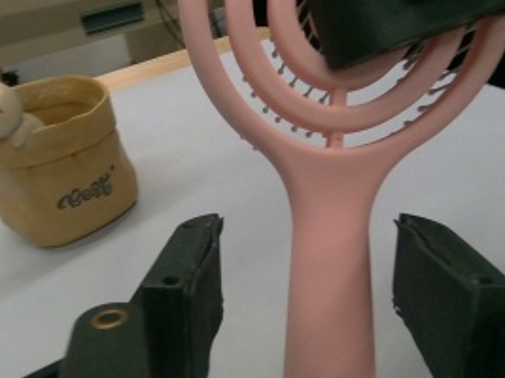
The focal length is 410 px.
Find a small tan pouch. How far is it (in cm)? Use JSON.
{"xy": [65, 178], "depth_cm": 22.9}
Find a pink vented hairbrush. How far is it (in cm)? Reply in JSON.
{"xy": [373, 118], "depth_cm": 9.8}
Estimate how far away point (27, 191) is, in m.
0.225
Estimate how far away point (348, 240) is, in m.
0.105
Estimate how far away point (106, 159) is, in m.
0.244
